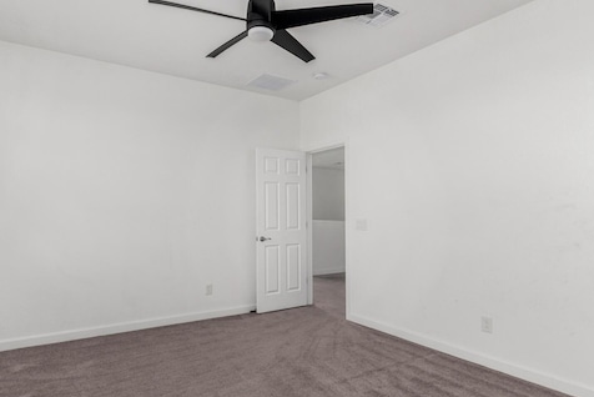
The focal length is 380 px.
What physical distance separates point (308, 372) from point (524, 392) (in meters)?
1.50

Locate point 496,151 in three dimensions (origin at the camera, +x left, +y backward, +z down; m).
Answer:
(-1.60, -3.33, -0.37)

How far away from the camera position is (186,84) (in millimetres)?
4472

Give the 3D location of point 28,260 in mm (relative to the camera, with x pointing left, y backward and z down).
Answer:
(2546, -3376, 583)

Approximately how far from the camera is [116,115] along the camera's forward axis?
3956 mm

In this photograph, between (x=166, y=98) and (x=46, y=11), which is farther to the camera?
(x=166, y=98)

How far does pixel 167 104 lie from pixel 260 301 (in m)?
2.62

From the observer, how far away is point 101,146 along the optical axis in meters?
3.84

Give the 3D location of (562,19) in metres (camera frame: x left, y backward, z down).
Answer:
(-1.87, -3.01, -1.27)

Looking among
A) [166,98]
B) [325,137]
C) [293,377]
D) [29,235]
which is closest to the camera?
[293,377]

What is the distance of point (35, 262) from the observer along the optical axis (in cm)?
341

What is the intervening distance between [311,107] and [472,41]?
7.27 feet

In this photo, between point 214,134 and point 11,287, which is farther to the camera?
point 214,134

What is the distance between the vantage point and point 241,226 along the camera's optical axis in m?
4.81

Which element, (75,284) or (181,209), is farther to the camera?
(181,209)

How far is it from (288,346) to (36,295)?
246 centimetres

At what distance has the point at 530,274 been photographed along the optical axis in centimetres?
309

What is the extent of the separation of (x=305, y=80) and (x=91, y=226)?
289cm

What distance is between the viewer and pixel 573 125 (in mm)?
2922

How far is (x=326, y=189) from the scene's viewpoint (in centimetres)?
939

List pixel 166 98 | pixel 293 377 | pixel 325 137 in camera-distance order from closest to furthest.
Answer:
pixel 293 377, pixel 166 98, pixel 325 137

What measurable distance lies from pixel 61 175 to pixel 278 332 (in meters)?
2.72

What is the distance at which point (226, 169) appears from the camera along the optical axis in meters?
4.73
